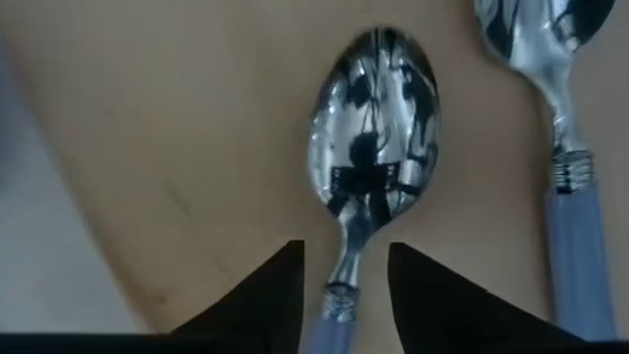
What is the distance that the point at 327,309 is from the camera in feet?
0.38

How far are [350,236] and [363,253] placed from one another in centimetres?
1.3

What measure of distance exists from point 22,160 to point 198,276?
0.06 meters

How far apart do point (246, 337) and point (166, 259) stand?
0.07 metres

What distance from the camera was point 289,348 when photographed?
0.08m

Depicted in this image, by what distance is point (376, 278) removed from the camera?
0.391 feet

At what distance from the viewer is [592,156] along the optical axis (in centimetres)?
10.5

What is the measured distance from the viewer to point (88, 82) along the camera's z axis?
0.349 ft

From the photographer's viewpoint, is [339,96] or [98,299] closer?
[339,96]

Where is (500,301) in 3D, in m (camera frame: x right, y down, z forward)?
(0.034, 0.023, 0.070)

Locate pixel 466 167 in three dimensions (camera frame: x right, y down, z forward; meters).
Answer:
(0.043, -0.003, 0.110)

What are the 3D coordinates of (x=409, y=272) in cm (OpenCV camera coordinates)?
(2.2, 2.2, 8.8)

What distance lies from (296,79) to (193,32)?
2.9 cm

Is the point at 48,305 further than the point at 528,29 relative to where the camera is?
Yes

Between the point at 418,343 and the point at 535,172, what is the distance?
0.06 m

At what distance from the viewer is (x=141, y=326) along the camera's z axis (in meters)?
0.12

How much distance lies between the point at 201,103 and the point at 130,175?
30mm

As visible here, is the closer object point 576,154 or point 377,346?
point 576,154

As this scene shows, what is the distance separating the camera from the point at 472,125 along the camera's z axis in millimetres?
107

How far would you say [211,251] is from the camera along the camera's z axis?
0.387 feet

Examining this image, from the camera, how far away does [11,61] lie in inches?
4.15
